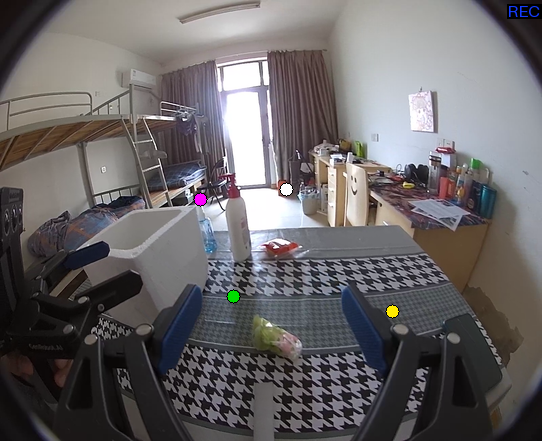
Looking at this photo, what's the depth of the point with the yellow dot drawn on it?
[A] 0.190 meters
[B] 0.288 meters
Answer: [B] 0.288 meters
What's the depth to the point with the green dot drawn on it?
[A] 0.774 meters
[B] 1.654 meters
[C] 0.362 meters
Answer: [C] 0.362 meters
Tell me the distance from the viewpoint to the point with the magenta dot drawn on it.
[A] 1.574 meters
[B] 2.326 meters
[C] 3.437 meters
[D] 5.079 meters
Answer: [C] 3.437 meters
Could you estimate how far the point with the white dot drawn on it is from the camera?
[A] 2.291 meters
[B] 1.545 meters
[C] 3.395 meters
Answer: [C] 3.395 meters
